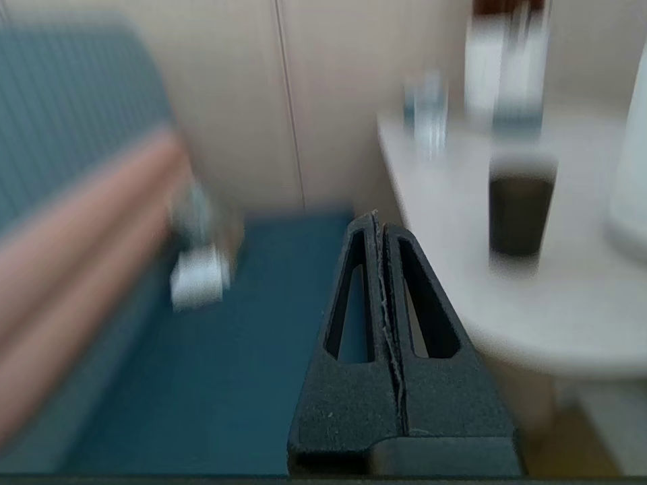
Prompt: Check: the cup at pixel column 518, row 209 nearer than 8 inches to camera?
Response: No

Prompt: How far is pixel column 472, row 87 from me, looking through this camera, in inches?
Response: Estimated at 49.6 inches.

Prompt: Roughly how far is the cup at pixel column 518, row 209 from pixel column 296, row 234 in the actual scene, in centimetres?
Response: 98.6 centimetres

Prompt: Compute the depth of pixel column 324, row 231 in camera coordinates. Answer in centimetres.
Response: Looks like 143.2 centimetres.

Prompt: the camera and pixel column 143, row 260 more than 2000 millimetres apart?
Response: No

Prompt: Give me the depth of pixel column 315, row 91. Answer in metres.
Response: Somewhere near 1.505 metres.

